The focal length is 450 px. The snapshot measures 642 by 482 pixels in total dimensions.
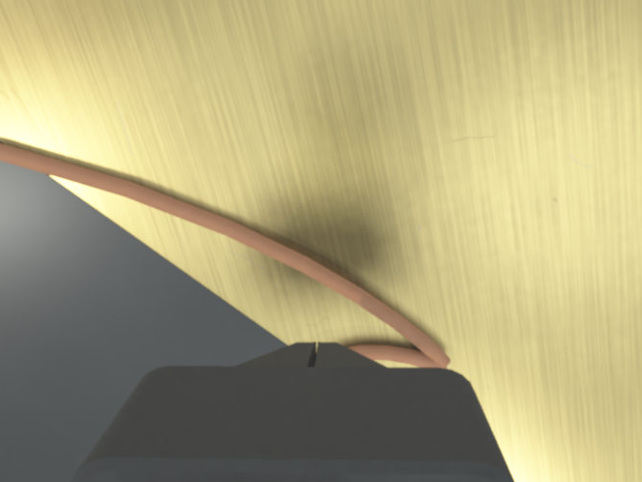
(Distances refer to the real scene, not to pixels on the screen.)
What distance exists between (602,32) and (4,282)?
27.2 centimetres

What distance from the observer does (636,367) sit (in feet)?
0.690

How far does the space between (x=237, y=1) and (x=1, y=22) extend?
0.302ft

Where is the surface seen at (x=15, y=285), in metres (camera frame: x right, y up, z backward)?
(-0.139, -0.020, -0.211)

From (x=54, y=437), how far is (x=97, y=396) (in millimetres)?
36

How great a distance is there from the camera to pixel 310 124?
184 millimetres

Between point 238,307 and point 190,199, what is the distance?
0.174ft

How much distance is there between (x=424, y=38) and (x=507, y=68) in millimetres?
34

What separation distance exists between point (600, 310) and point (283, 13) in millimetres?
185

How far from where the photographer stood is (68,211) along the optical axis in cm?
19.9

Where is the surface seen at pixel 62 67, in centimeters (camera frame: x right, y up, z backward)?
(-10.2, 6.8, -18.2)

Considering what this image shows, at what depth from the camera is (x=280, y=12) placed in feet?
0.565

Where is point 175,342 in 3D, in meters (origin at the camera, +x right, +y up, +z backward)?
(-0.069, -0.048, -0.216)

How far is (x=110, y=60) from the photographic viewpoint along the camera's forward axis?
18.0 centimetres

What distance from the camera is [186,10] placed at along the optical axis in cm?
17.4

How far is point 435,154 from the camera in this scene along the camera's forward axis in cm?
18.5

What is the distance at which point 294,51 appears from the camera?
0.176 meters

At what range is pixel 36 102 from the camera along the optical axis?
0.186 metres
